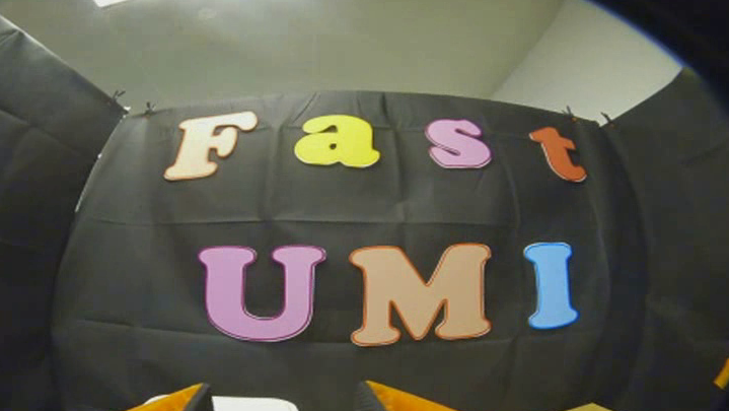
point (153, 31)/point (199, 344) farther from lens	point (153, 31)
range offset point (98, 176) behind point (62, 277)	17.6cm
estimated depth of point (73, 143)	66.3cm
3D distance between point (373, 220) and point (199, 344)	54.1cm
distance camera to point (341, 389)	62.3cm
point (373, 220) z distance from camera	76.4cm
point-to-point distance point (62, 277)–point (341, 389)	84.7cm
